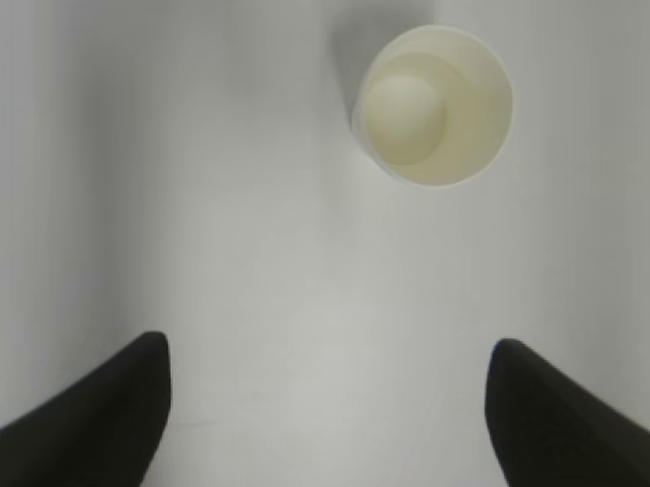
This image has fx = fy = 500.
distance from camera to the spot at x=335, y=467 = 13.4 inches
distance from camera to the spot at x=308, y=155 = 12.4 inches
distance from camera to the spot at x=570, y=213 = 13.3 inches
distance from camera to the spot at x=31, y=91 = 11.7 inches
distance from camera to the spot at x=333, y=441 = 13.3 inches
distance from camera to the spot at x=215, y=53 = 12.0 inches
